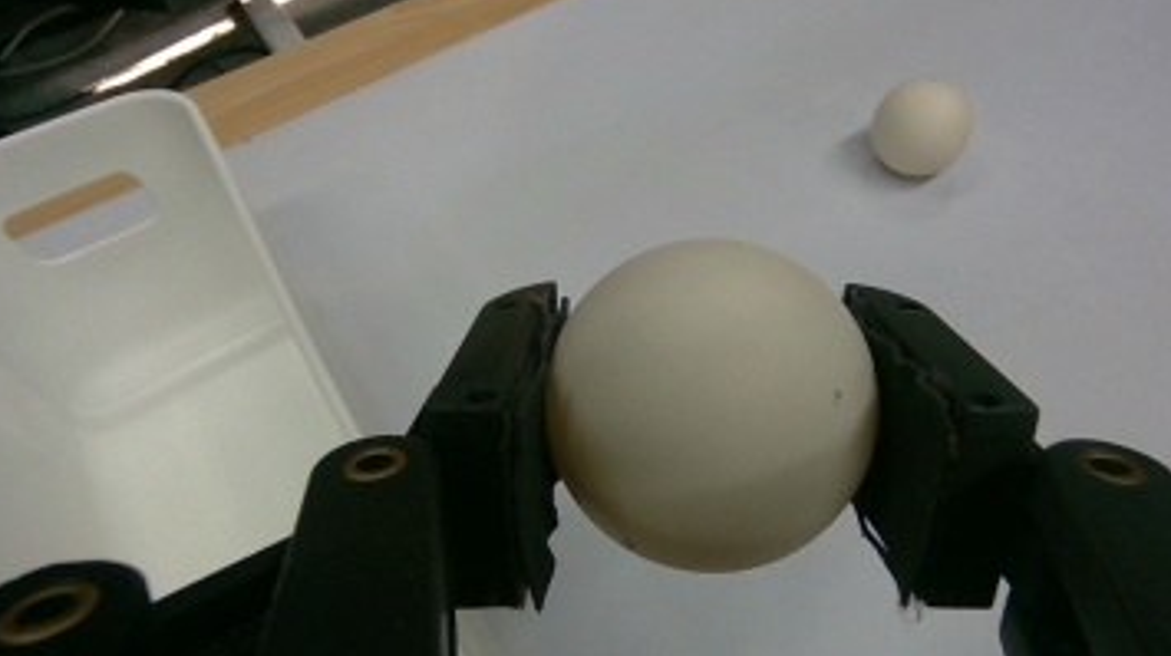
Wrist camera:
Q: Vertical direction only, in the image: which way is the white ball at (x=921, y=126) from the egg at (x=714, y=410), up or down?
A: up
Q: Is the white ball under 2 in wide?
A: yes
Q: quick one: does the egg move right or left to get to the white ball?
A: right
Q: With respect to the egg, where is the white ball in depth from the camera: farther or closer?
A: farther
